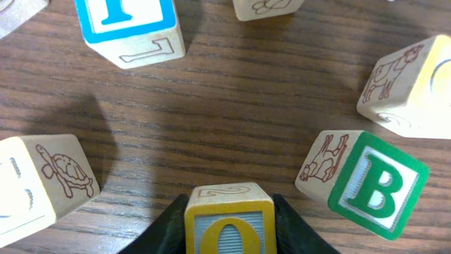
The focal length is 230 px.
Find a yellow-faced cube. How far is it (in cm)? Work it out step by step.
Pixel: (229, 212)
Edges: (184, 218), (274, 218)
Size in pixels = 274 - 184 = 90 px
True size ≈ 2.9 cm
Depth = focal length × true size / size in pixels = 230 × 2.9 / 90 = 7.4 cm
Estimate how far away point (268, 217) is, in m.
0.074
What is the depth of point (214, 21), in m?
0.108
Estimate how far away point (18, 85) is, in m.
0.099
